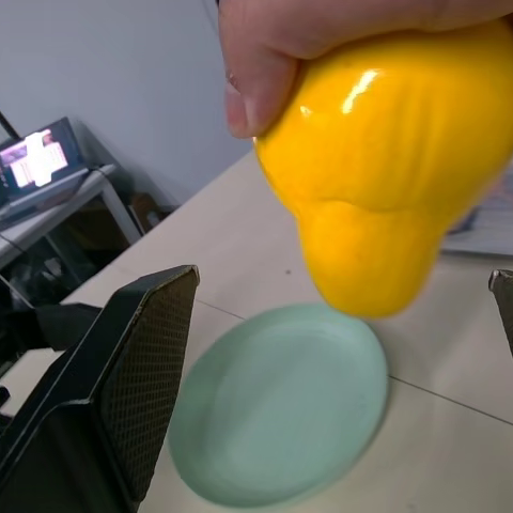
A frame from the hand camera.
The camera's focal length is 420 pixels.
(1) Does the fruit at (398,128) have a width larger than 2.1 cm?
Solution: yes
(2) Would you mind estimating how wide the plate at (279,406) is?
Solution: About 18.8 cm.
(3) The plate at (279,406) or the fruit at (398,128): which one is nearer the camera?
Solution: The fruit.
